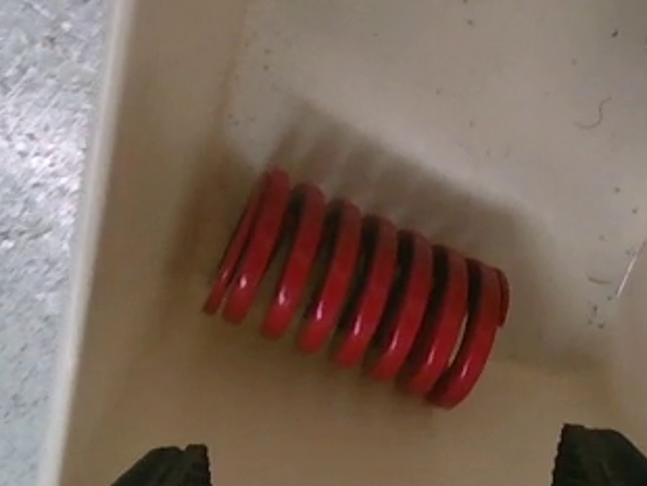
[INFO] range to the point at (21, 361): 18.1cm
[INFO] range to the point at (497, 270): 15.9cm
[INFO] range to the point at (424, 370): 15.0cm
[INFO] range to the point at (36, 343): 17.9cm
